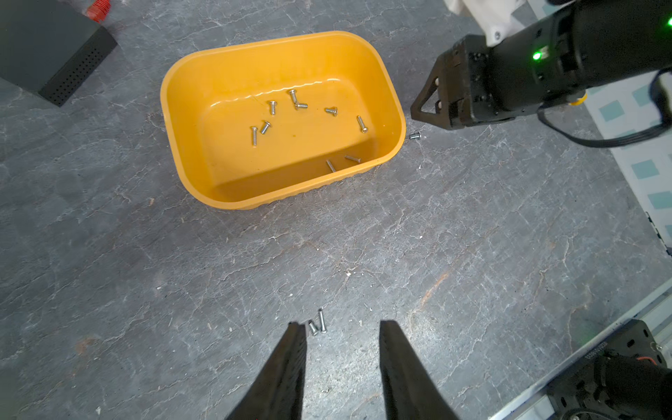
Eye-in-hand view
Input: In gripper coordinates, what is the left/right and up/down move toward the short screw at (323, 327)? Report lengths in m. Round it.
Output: left: 0.02 metres / down: 0.15 metres
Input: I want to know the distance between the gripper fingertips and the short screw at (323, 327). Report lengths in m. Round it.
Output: 0.19 metres
